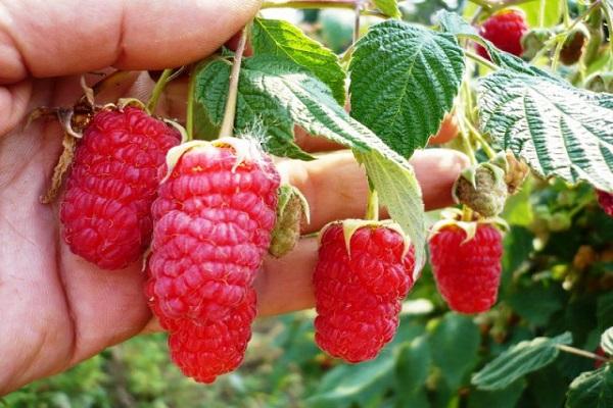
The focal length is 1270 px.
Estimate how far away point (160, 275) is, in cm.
27.7
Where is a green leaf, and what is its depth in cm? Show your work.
Position in the image: (405, 83)
Edges: (394, 149), (413, 26)
Size in the image = √((413 − 394)² + (149 − 26)²) = 124 px
Real size ≈ 2.9 cm
Distance from the camera = focal length × real size / size in the image = 1270 × 2.9 / 124 = 29.7 cm
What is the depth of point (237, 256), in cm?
27.4
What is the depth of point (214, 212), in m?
0.274
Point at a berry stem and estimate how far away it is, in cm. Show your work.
Position in the image: (234, 87)
Edges: (225, 137), (245, 26)
Size in the image = √((245 − 225)² + (137 − 26)²) = 113 px
Real size ≈ 2.6 cm
Distance from the camera = focal length × real size / size in the image = 1270 × 2.6 / 113 = 29.2 cm
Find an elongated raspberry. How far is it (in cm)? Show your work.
Position in the image: (211, 230)
Edges: (185, 317), (238, 140)
Size in the image = √((238 − 185)² + (317 − 140)²) = 185 px
Real size ≈ 4.0 cm
Distance from the camera = focal length × real size / size in the image = 1270 × 4.0 / 185 = 27.5 cm
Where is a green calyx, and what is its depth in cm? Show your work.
Position in the image: (366, 223)
Edges: (323, 227), (410, 239)
Size in the image = √((410 − 323)² + (239 − 227)²) = 88 px
Real size ≈ 2.2 cm
Distance from the camera = focal length × real size / size in the image = 1270 × 2.2 / 88 = 31.8 cm
